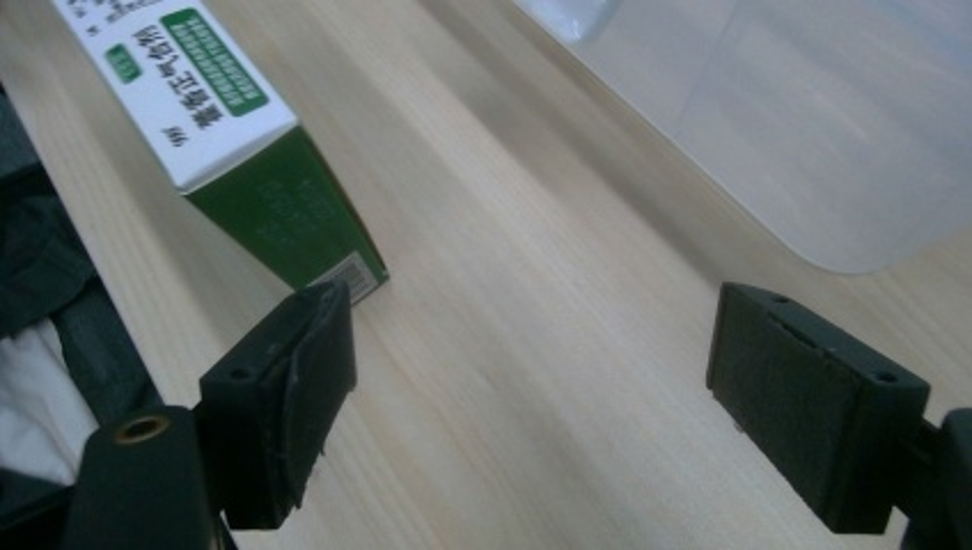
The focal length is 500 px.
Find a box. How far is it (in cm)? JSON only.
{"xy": [241, 159], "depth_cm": 9.8}
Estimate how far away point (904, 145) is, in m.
0.210
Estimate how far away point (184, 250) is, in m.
0.194
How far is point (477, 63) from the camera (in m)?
0.228
